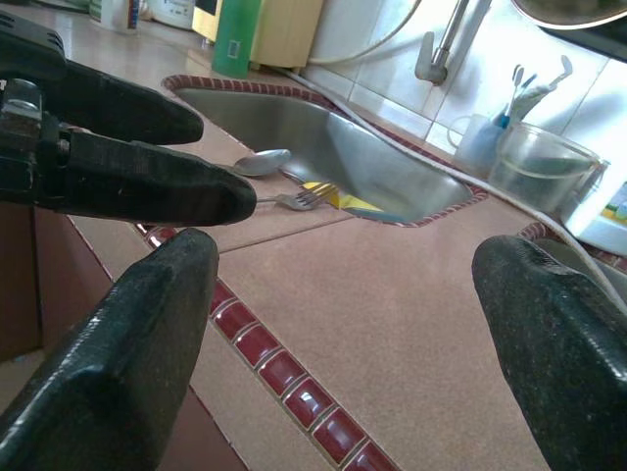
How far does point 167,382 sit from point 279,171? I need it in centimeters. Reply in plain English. A string stretched from point 279,171 to point 167,382 would measure 32.3 cm.
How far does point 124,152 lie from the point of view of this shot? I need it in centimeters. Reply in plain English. Along the camera's viewing axis, point 124,152 is 11.9 cm out.
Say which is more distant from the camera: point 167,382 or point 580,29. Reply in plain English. Ranking point 167,382 and point 580,29 by depth, the farther comes out as point 580,29.
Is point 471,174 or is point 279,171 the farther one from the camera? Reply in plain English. In terms of distance to the camera, between point 471,174 and point 279,171 the larger belongs to point 471,174.
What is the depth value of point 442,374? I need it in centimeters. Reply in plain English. Point 442,374 lies at roughly 21.9 cm from the camera.
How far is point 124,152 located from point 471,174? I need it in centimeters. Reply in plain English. The Euclidean distance from point 124,152 to point 471,174 measures 57.3 cm.
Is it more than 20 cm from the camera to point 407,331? yes
